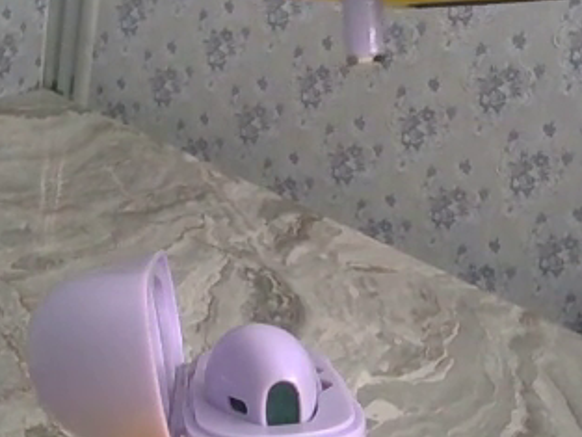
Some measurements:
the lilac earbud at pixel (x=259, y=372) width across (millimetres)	12
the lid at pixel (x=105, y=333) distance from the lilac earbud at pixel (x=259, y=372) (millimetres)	17
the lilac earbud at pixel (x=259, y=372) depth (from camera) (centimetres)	7.7
